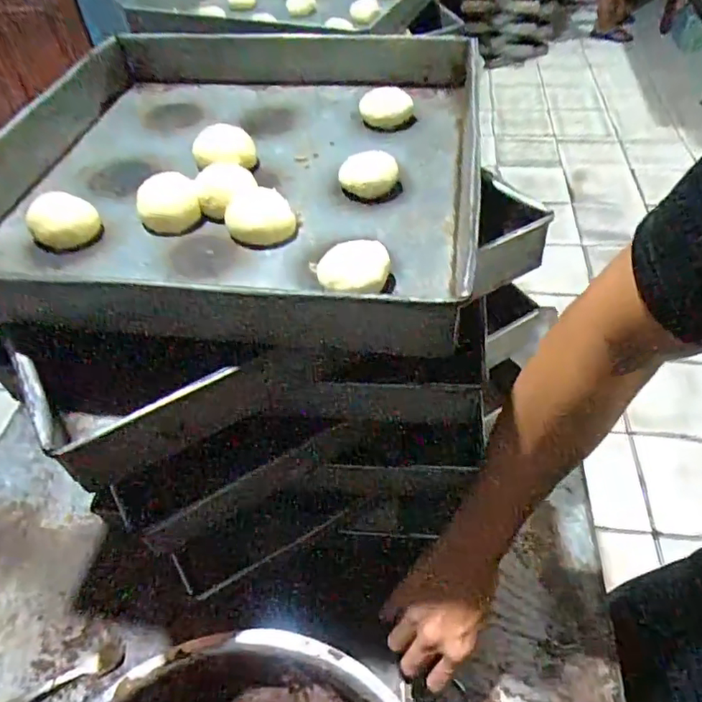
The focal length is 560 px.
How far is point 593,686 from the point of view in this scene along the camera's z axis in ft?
1.84

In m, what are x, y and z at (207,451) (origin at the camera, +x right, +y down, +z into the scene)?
(-0.123, 0.086, 0.479)

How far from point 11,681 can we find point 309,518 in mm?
384

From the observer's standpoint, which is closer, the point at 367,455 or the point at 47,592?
the point at 367,455

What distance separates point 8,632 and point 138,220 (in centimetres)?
50.4

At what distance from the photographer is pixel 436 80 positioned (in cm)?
68.2

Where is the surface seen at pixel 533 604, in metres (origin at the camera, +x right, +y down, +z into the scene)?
(0.201, 0.278, 0.613)

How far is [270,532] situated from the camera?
0.55m

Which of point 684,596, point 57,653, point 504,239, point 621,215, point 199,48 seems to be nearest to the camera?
point 504,239

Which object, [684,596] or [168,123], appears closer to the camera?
[684,596]

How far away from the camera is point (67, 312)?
41.1cm

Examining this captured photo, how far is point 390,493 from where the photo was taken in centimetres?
53.5

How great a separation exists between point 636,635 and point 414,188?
52.0cm

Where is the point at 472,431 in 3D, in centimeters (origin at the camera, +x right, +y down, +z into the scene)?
(10.9, 7.2, 50.1)

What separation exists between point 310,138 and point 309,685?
54.9 centimetres

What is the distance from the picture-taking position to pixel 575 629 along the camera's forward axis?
1.953 ft

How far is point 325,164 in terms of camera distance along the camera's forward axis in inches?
23.38

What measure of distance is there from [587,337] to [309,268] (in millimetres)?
226

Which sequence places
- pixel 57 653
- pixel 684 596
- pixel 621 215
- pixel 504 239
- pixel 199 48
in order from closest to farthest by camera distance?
pixel 504 239 → pixel 684 596 → pixel 57 653 → pixel 199 48 → pixel 621 215

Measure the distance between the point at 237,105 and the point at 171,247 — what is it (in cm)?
31.4

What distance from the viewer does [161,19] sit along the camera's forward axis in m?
1.00

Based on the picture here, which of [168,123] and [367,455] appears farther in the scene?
[168,123]

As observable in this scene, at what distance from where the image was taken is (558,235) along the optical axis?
2.46 m
